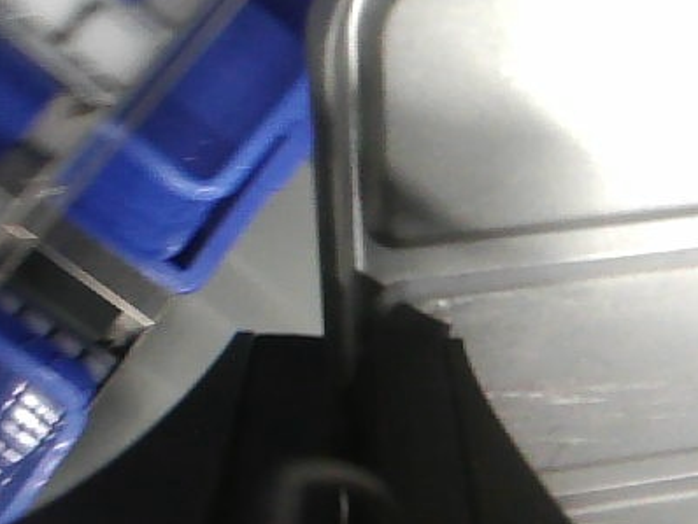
Taking the spot at pixel x=584, y=74 as the closer one, how much farther is the spot at pixel x=23, y=16, in centimetres? Digits only.
20.5
How far into the scene is the tray located at x=632, y=148, counting from the camera, in centimetres? Digits only.
12.3
Compare the depth of the spot at pixel x=470, y=165 and the spot at pixel x=341, y=491. Which is farther?
spot at pixel x=470, y=165
How far does the camera sit from the spot at pixel x=349, y=167, in centimetres? Digits only.
11.6
Let me know the depth of the spot at pixel x=637, y=41. Measure in centimetres. Digits only.
11.8
At what distance from the camera does the spot at pixel x=414, y=272 appear, in centimetres? Digits only.
12.3
